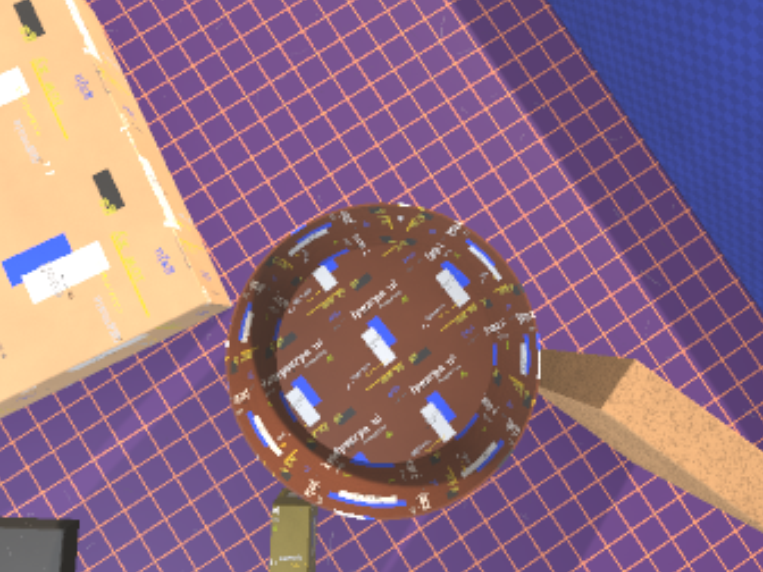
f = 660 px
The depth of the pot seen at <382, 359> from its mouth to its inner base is 0.091 metres.
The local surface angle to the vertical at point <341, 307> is 90 degrees.
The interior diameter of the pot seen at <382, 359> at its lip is 0.171 metres.
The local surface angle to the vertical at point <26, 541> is 89 degrees.
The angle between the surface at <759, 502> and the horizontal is 1 degree.
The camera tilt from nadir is 4 degrees.
